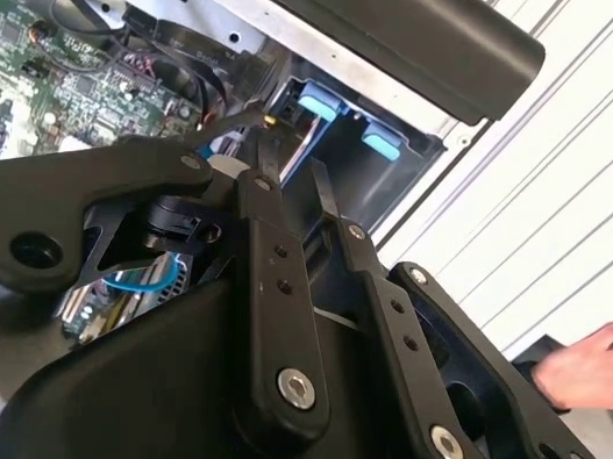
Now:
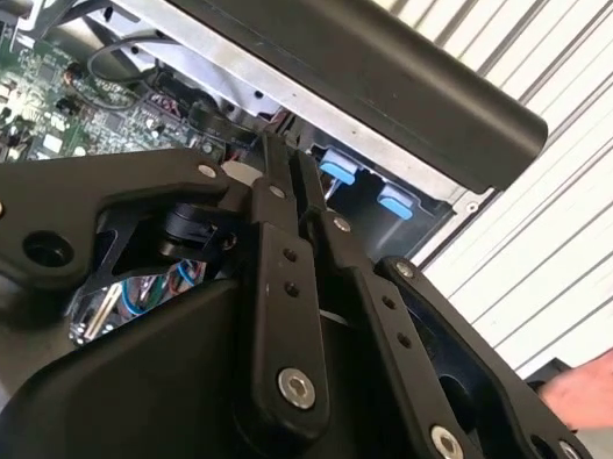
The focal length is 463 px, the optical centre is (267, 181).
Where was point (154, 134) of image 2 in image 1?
[127, 97]
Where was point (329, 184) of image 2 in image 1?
[310, 124]
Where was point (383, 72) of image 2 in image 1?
out of view
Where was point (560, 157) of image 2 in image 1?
[553, 117]
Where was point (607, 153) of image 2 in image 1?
[602, 113]
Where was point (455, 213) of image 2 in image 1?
[445, 149]
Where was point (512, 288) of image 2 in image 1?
[505, 259]
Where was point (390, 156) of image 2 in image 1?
[374, 83]
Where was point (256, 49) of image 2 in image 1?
out of view
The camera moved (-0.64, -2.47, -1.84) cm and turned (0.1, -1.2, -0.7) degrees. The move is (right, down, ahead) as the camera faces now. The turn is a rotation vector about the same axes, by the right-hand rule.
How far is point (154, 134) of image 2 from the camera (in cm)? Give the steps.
In image 1: (127, 97)
Lens distortion: small
Without the rotation = (127, 97) rotated by (-0.1, 1.2, 0.7) degrees = (139, 97)
Shift in y = 97 − 134 = -37 px
Pixels from centre = 97 − 181 = -84 px
Depth = (focal length × move down − pixels from centre × move ahead) / shift = (463 × (-2.47) − (-84) × (-1.84)) / (-37) = (-1143.61 − 154.56) / (-37) = -1298.17 / (-37) = 35.1 cm
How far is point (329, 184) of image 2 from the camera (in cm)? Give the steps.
In image 1: (310, 124)
Lens distortion: small
Without the rotation = (310, 124) rotated by (-0.1, 1.2, 0.7) degrees = (320, 125)
Shift in y = 125 − 184 = -59 px
Pixels from centre = 125 − 181 = -56 px
Depth = (focal length × move down − pixels from centre × move ahead) / shift = (463 × (-2.47) − (-56) × (-1.84)) / (-59) = (-1143.61 − 103.04) / (-59) = -1246.65 / (-59) = 21.1 cm
